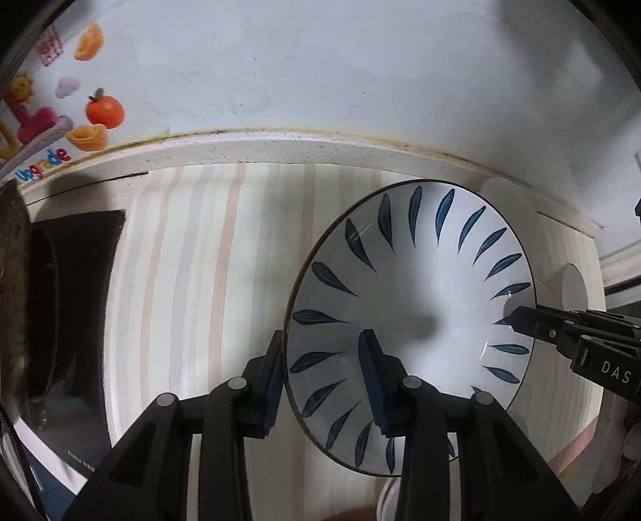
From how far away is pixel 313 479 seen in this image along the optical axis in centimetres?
19.4

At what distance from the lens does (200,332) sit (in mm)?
228

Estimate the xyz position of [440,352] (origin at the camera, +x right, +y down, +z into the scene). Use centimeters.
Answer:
(8.0, 5.5, 15.4)

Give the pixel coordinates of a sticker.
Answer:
(67, 86)

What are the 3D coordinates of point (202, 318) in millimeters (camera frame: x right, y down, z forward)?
(-128, 48, 233)

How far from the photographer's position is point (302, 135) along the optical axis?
0.885 feet

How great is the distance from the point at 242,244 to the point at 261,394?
20.9 cm

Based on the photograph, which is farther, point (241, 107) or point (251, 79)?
point (241, 107)

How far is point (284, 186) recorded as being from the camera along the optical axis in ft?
0.928

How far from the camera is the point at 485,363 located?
14.7 cm

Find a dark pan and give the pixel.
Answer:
[37,313]

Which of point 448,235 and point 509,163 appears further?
point 509,163

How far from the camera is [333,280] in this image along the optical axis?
12.6 cm

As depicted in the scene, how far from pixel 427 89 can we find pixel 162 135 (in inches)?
13.66

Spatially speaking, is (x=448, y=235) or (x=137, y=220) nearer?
(x=448, y=235)

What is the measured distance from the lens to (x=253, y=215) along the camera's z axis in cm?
26.9

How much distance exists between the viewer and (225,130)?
25.9 cm

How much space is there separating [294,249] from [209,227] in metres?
0.104

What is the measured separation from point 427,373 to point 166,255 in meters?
0.287
